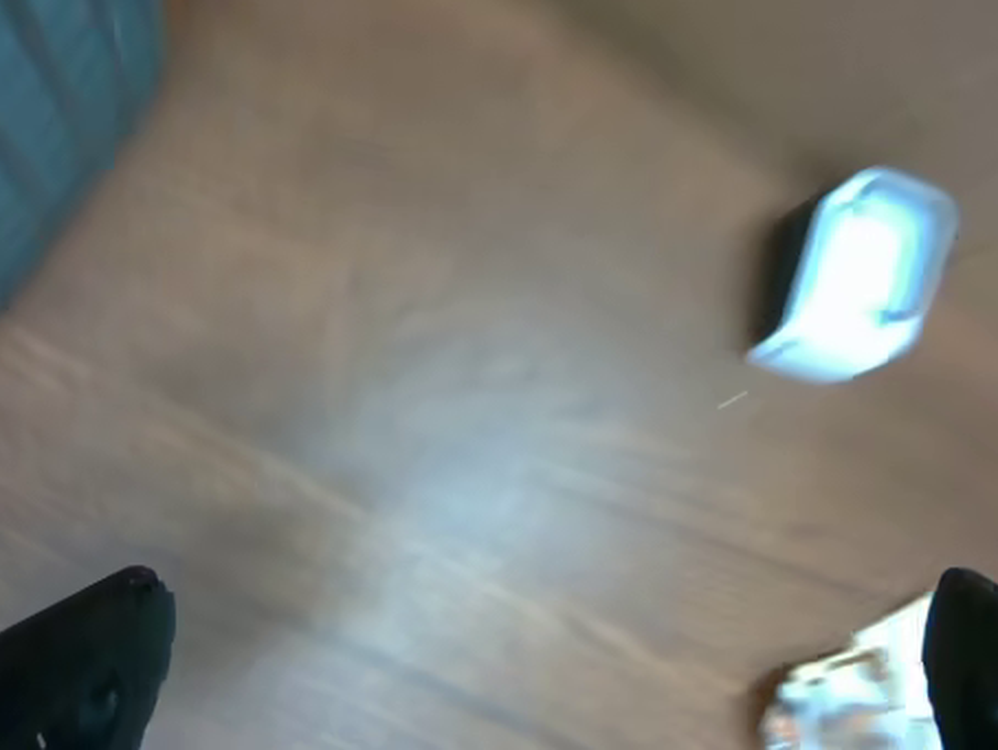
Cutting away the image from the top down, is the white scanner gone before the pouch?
Yes
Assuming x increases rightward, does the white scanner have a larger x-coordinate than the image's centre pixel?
Yes
